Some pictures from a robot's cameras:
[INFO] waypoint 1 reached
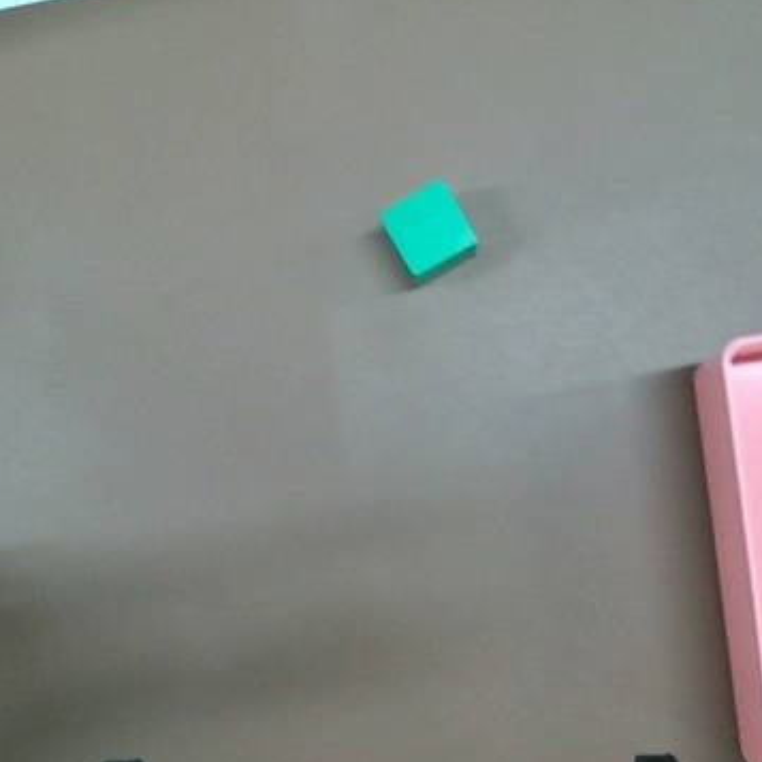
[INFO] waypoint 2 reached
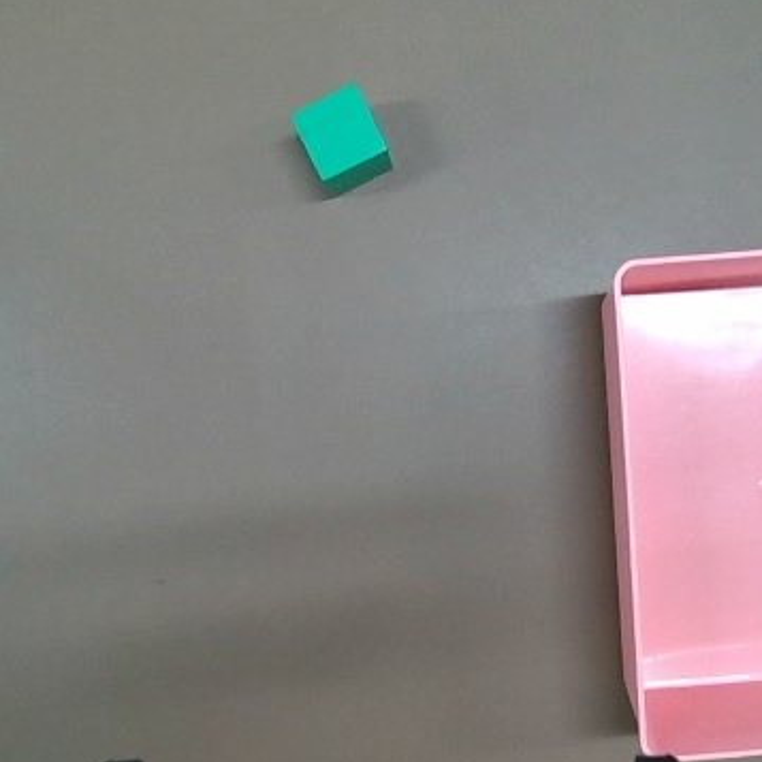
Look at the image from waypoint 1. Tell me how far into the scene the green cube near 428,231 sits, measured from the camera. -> Roughly 55.1 cm from the viewpoint.
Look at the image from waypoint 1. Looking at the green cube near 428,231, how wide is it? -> roughly 5.2 cm
